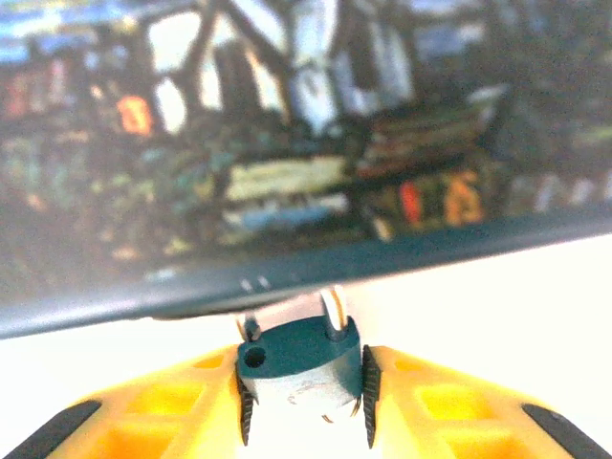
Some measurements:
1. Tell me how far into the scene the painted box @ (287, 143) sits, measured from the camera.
2.6 cm
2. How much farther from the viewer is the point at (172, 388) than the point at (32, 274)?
4.4 cm
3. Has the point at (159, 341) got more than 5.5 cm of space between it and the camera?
yes
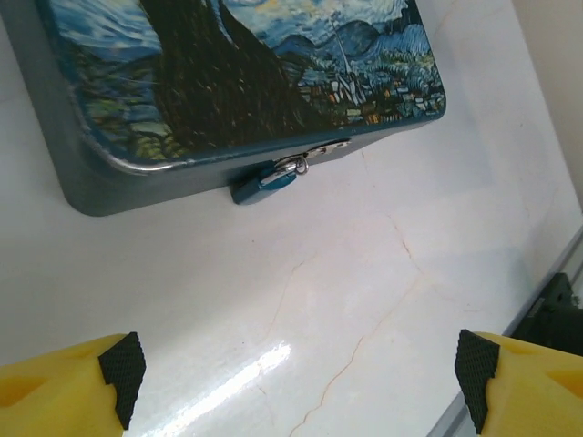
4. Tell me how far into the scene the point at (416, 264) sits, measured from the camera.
26.6 cm
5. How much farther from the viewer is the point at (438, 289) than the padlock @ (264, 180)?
11.4 cm
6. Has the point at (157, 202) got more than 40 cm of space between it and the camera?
no
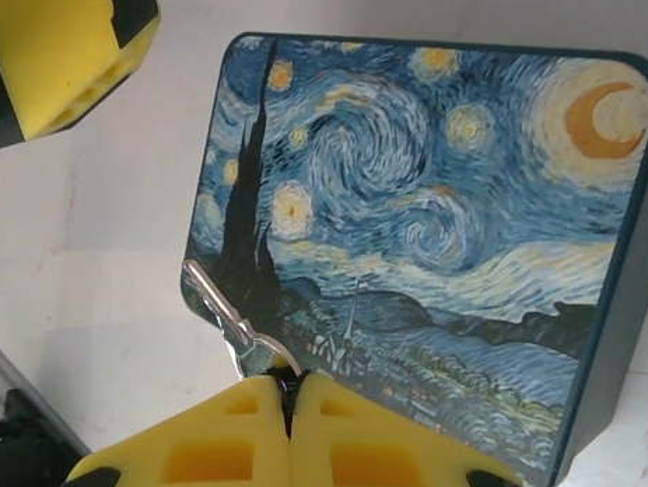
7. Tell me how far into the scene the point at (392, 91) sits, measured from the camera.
18.4 cm
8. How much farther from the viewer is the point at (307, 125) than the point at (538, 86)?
5.4 cm
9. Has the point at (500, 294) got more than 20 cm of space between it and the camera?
no
